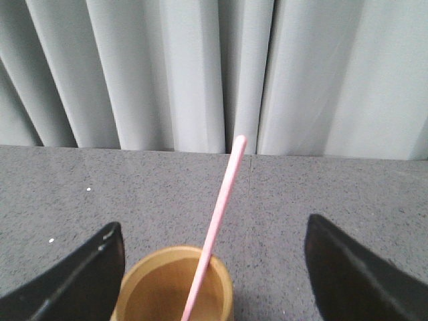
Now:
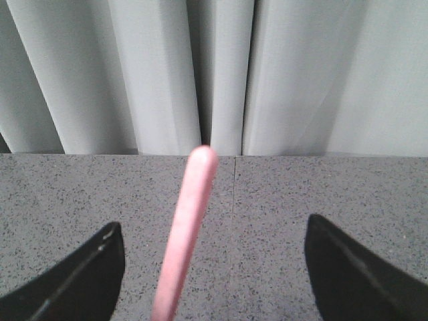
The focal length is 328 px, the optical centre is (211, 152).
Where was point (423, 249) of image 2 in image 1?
[385, 222]
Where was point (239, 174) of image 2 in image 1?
[253, 168]
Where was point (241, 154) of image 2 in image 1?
[255, 153]
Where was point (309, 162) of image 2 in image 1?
[308, 160]
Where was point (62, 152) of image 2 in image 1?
[119, 148]
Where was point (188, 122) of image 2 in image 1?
[217, 127]
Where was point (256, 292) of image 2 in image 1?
[264, 245]
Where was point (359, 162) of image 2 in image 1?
[346, 161]
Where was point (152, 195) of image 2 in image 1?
[189, 180]
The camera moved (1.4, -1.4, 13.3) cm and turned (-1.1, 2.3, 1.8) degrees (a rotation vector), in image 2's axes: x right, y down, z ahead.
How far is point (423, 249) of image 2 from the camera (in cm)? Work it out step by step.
Same point in image 1: (385, 222)
Lens distortion: small
Without the rotation = (385, 222) rotated by (1.1, -2.3, -1.8) degrees = (370, 209)
Shift in x = 370 - 423 = -53 px
Pixels from centre = 370 - 211 = 159 px
Depth = (focal length × move right - pixels from centre × move ahead) / shift = (328 × 1.4 - 159 × 13.3) / (-53) = (459.2 - 2114.7) / (-53) = -1655.5 / (-53) = 31.2 cm
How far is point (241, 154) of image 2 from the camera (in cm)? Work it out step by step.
Same point in image 1: (255, 153)
Lens distortion: small
Without the rotation = (255, 153) rotated by (1.1, -2.3, -1.8) degrees = (242, 146)
Shift in y = 146 - 154 = -8 px, too small to triangulate
Estimated depth ≈ 43.4 cm
